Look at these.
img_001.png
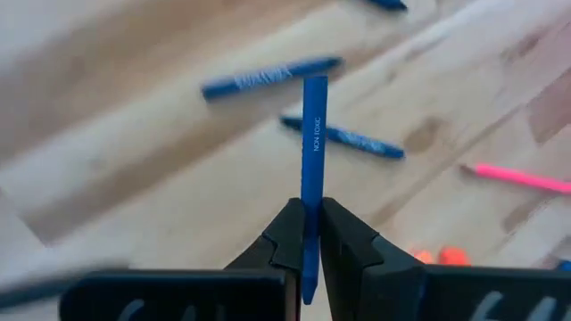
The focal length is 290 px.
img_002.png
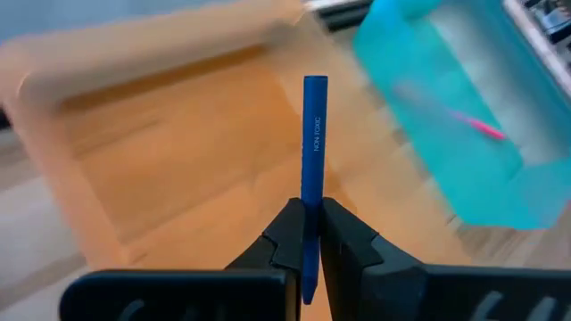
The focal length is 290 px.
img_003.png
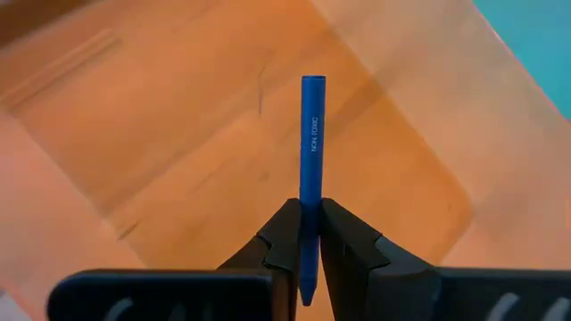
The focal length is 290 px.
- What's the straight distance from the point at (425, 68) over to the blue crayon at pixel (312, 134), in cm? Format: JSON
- {"result_cm": 14.2}
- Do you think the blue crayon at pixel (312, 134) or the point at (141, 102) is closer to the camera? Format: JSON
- {"result": "blue crayon at pixel (312, 134)"}
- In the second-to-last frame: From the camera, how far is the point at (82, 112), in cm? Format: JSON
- {"result_cm": 19.3}
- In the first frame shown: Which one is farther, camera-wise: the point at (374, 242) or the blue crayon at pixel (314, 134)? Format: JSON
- {"result": "blue crayon at pixel (314, 134)"}
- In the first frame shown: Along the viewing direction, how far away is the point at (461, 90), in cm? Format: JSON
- {"result_cm": 21.5}
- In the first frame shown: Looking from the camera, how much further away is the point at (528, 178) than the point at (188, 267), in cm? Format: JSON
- {"result_cm": 7.2}
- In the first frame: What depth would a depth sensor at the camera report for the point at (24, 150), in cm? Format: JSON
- {"result_cm": 13.7}
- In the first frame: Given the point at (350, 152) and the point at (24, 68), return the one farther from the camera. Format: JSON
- {"result": "point at (350, 152)"}
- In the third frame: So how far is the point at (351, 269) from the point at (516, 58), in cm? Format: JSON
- {"result_cm": 24.0}
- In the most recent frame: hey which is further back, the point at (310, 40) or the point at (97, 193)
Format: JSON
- {"result": "point at (310, 40)"}
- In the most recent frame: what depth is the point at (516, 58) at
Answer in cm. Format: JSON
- {"result_cm": 21.6}
